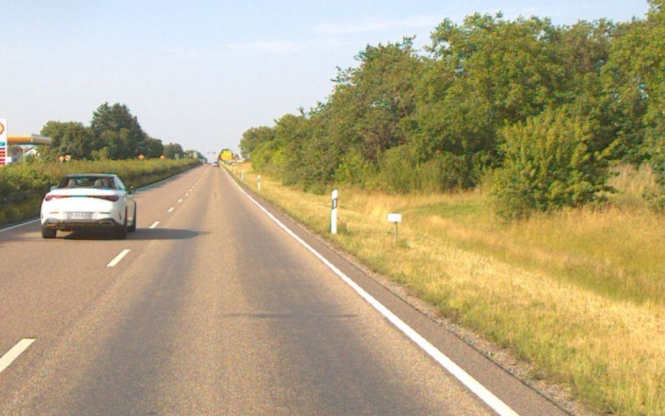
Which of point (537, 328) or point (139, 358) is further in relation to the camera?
point (537, 328)

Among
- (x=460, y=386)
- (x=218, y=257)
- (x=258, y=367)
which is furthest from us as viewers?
(x=218, y=257)

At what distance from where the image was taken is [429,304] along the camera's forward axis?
14305 mm

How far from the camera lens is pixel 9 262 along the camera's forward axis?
61.7ft

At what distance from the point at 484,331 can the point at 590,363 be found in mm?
2561

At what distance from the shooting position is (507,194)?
40610 mm

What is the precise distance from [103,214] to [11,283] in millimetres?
8330

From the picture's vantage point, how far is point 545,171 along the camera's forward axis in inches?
1644

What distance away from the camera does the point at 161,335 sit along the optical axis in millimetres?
10868

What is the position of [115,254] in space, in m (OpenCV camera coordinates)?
(-3.87, 0.80, 20.67)

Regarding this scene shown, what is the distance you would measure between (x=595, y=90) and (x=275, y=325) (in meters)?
62.3

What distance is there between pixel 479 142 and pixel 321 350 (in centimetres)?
6041

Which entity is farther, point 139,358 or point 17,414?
point 139,358

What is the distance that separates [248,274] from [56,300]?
439 centimetres

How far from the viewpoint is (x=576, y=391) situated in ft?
28.7

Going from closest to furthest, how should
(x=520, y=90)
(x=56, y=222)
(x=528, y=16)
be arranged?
(x=56, y=222), (x=520, y=90), (x=528, y=16)

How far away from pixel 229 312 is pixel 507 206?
29.0 meters

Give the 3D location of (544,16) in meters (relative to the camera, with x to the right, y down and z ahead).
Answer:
(13.18, -11.43, 74.00)

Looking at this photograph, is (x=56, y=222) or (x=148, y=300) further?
(x=56, y=222)

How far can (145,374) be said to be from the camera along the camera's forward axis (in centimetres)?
884

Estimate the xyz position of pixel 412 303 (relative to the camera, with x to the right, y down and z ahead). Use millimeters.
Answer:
(941, 1074, 13988)

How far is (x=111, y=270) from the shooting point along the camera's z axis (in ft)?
57.4

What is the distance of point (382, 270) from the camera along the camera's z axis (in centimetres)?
1840
